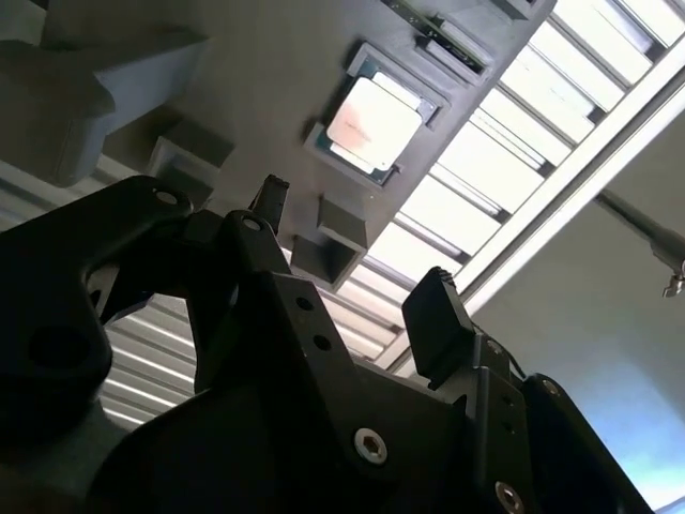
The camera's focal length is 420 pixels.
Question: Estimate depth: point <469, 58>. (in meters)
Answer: 0.205 meters

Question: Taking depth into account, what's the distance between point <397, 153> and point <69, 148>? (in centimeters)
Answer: 16.8 centimeters

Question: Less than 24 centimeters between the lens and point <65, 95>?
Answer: Yes

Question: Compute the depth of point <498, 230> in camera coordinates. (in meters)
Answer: 0.293 meters

